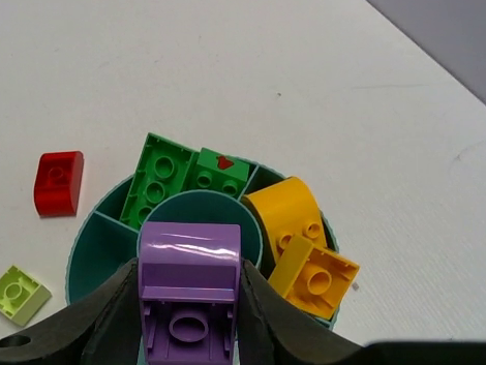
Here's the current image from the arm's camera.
Prompt: To find the red lego at (x=57, y=186) in the image after spotting the purple lego at (x=188, y=260), should I look left or right?
Response: left

Prompt: When the purple lego at (x=188, y=260) and the red lego at (x=57, y=186) are slid together sideways, which edge of the purple lego at (x=188, y=260) makes contact, right or left?
Response: left

Prompt: Plotting raw top-origin pixel (x, y) centers on a standard y-up chart, which point sits nearer the chart's bottom, the purple lego at (x=188, y=260) or the red lego at (x=57, y=186)?
Response: the red lego

